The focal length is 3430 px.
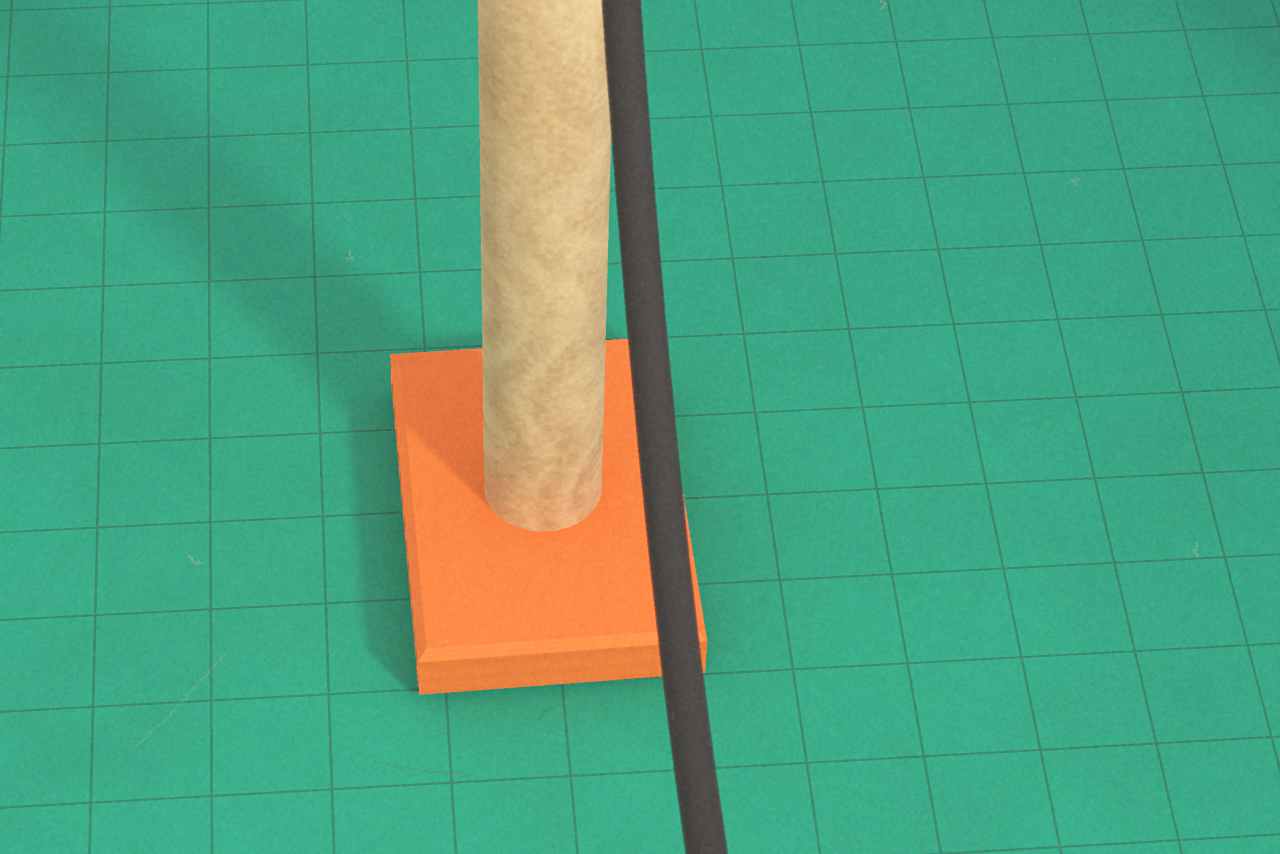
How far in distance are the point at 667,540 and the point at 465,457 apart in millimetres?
271

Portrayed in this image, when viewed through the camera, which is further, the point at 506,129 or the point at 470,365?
the point at 470,365

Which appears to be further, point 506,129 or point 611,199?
point 611,199

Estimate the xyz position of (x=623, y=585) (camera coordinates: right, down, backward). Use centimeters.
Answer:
(-0.4, 3.4, -72.9)

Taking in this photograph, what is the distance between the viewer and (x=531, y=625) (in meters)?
0.72

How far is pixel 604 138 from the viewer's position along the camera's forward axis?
26.06 inches

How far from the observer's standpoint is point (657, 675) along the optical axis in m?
0.73

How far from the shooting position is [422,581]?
728 mm

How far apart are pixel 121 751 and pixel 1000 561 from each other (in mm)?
196

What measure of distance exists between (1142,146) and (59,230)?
10.42 inches

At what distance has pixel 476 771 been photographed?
0.71 metres

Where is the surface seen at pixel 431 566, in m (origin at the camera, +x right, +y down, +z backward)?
(-0.044, 0.030, -0.731)

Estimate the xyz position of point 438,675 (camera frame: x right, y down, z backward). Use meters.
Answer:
(-0.042, 0.052, -0.720)

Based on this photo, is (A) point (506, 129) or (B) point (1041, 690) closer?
(A) point (506, 129)

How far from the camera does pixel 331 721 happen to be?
0.72 metres

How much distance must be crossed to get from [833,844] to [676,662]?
23.6 centimetres

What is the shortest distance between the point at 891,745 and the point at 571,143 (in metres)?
0.15

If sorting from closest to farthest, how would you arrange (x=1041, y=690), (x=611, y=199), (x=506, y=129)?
(x=506, y=129) → (x=1041, y=690) → (x=611, y=199)

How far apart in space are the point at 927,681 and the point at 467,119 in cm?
20.1

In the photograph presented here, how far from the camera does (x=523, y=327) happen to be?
0.69m

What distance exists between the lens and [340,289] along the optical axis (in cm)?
80.6

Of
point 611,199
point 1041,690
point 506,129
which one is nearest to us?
point 506,129

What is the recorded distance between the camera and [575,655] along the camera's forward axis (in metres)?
0.72
